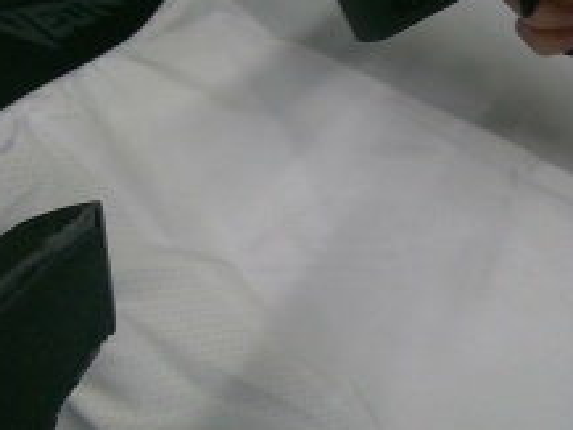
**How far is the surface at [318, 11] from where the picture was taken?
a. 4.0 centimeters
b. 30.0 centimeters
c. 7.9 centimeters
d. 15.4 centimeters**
b

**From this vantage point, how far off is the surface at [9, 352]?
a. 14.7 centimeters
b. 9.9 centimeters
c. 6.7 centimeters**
c

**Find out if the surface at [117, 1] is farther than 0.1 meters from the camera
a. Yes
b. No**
a

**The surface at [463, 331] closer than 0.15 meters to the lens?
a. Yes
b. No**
b

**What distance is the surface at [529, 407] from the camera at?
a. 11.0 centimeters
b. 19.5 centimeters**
b

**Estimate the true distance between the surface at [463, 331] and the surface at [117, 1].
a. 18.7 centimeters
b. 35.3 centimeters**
a

